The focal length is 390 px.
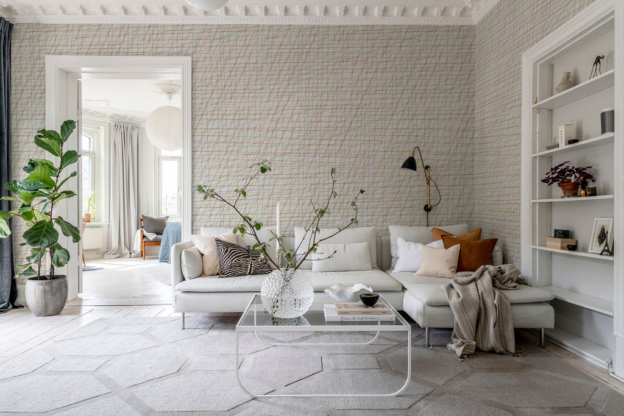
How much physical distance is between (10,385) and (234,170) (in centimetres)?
243

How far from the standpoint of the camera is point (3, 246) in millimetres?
3721

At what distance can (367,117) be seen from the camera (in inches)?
157

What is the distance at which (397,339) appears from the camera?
287cm

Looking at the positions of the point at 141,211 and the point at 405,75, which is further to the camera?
the point at 141,211

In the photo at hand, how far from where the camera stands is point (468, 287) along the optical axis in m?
2.71

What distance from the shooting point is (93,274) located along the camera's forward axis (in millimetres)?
5523

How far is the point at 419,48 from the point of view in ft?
13.1

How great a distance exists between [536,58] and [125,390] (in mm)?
3628

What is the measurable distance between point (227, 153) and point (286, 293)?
2.25 m

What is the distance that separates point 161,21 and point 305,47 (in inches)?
57.8

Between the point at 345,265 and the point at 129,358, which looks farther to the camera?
the point at 345,265

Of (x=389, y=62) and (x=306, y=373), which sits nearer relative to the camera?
(x=306, y=373)

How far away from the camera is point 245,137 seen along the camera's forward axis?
3953 millimetres

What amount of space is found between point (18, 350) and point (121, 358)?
80 centimetres

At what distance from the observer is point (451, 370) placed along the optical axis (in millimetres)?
2309

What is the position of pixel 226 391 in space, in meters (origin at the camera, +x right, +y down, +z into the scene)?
(-0.45, 0.97, 2.04)

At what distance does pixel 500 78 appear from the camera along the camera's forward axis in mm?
3564

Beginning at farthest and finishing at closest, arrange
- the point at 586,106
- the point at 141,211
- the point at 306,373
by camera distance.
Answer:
the point at 141,211 > the point at 586,106 > the point at 306,373

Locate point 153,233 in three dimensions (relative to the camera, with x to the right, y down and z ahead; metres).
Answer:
(-2.94, 0.48, 7.20)

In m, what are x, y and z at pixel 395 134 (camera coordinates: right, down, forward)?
(0.86, -0.75, 4.00)

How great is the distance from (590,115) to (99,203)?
24.7 feet

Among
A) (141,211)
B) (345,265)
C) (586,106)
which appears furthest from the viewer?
(141,211)
